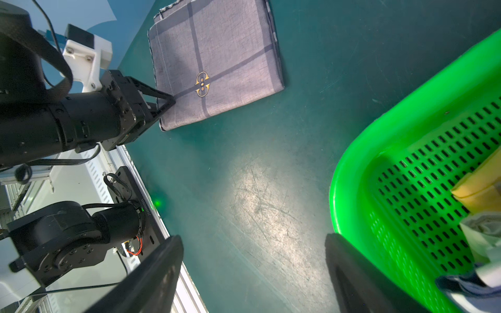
1. What's the straight-line gap from fingertip to the green basket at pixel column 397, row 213?
Around 18.6 cm.
